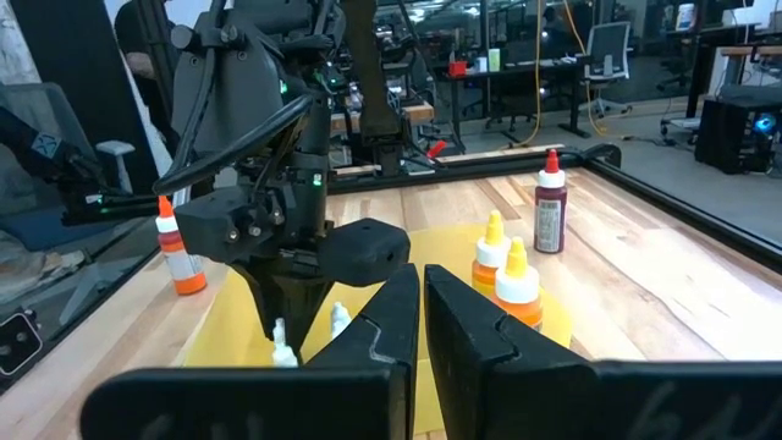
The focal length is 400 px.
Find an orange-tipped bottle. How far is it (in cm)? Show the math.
Location: (517, 297)
Edges: (496, 288), (538, 282)
Span in the image = √((538 − 496)² + (288 − 282)²) = 42 px
Real span ≈ 2.6 cm
Depth = focal length × real span / span in the image = 400 × 2.6 / 42 = 24.8 cm
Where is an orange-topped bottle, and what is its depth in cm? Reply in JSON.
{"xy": [493, 246], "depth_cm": 29.4}
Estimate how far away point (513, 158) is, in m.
0.81
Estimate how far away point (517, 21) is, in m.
3.75
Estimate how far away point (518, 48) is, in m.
3.83
